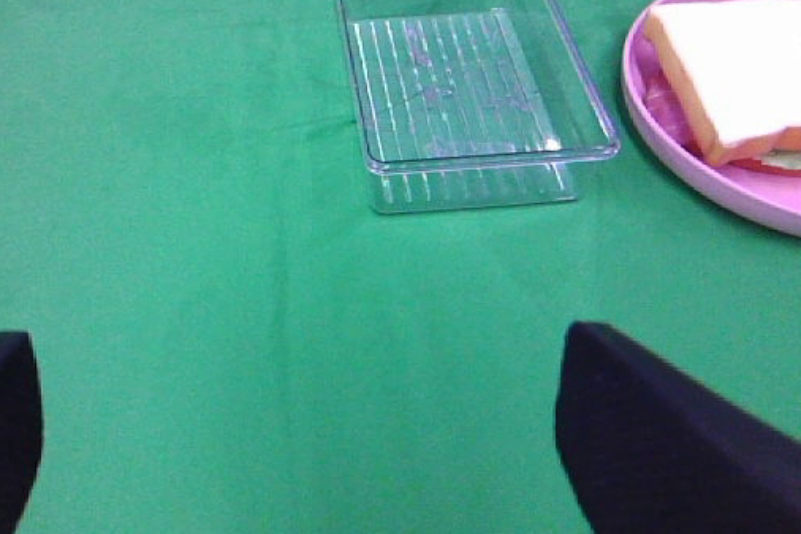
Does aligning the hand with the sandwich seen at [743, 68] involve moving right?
yes
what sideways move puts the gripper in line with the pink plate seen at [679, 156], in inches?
8.5 inches to the right
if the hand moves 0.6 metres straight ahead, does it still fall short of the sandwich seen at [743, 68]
no
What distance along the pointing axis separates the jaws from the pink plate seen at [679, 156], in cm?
30.5 centimetres
